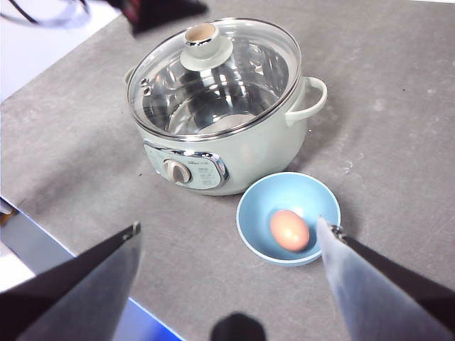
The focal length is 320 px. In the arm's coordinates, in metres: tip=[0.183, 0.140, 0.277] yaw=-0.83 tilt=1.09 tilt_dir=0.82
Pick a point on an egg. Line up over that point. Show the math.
Egg: pixel (289, 230)
Where the gripper would land: below the image
Gap right in the image ≈ 0.034 m
Gap up in the image ≈ 0.126 m
Image right, in the arm's axes = (cos(yaw), sin(yaw)) = (cos(-0.83), sin(-0.83)) = (0.675, -0.738)
Image up, in the arm's axes = (-sin(yaw), cos(yaw)) = (0.738, 0.675)
Move = gap right × image right + gap up × image up = 0.034 × (0.675, -0.738) + 0.126 × (0.738, 0.675) = (0.116, 0.060) m
Target = tip + move = (0.183, 0.140) + (0.116, 0.060) = (0.299, 0.200) m
Length of the move = √(0.116² + 0.060²) = 0.131 m
Already lined up (within 0.02 m)? 0.131 ≥ 0.02, so no
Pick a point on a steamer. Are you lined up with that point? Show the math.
Steamer: pixel (249, 152)
Where the gripper would land: below the image
Gap right in the image ≈ -0.005 m
Gap up in the image ≈ 0.202 m
Image right, in the arm's axes = (cos(yaw), sin(yaw)) = (cos(-0.83), sin(-0.83)) = (0.675, -0.738)
Image up, in the arm's axes = (-sin(yaw), cos(yaw)) = (0.738, 0.675)
Move = gap right × image right + gap up × image up = -0.005 × (0.675, -0.738) + 0.202 × (0.738, 0.675) = (0.146, 0.140) m
Target = tip + move = (0.183, 0.140) + (0.146, 0.140) = (0.329, 0.280) m
Length of the move = √(0.146² + 0.140²) = 0.202 m
Lined up (within 0.02 m)? 0.202 ≥ 0.02, so no
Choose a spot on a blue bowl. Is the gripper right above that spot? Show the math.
Blue bowl: pixel (256, 206)
Where the gripper would land: below the image
Gap right in the image ≈ -0.005 m
Gap up in the image ≈ 0.167 m
Image right, in the arm's axes = (cos(yaw), sin(yaw)) = (cos(-0.83), sin(-0.83)) = (0.675, -0.738)
Image up, in the arm's axes = (-sin(yaw), cos(yaw)) = (0.738, 0.675)
Move = gap right × image right + gap up × image up = -0.005 × (0.675, -0.738) + 0.167 × (0.738, 0.675) = (0.120, 0.116) m
Target = tip + move = (0.183, 0.140) + (0.120, 0.116) = (0.303, 0.256) m
Length of the move = √(0.120² + 0.116²) = 0.167 m
Lined up (within 0.02 m)? 0.167 ≥ 0.02, so no
